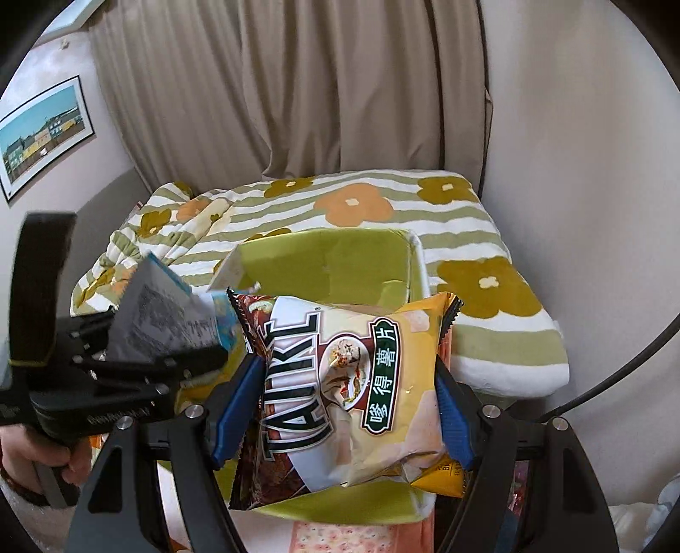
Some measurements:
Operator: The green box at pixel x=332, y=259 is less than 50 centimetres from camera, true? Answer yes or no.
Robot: yes
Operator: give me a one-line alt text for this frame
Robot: A gripper holds a snack bag over an open bin, with a bed and closed curtains behind.
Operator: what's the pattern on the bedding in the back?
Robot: It has green and white stripes with big orange and olive-brown flowers.
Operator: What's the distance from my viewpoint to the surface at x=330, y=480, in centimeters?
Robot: 8.1
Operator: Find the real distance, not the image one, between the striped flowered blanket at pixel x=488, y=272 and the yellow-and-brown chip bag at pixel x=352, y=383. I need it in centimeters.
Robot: 62.1
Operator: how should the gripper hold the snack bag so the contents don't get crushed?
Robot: light squeeze, slow lift
